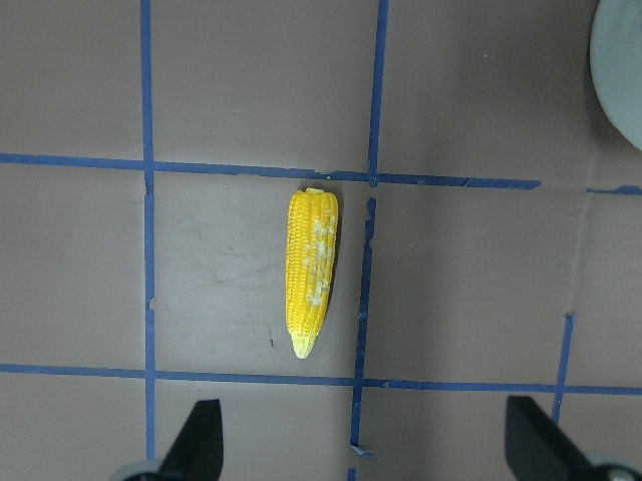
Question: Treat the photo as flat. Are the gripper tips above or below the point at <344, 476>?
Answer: above

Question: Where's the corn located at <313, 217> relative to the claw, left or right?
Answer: left

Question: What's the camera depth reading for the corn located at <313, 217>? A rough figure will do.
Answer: about 46 centimeters

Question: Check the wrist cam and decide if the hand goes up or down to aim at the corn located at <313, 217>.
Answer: up

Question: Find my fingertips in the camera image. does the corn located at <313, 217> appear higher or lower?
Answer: higher

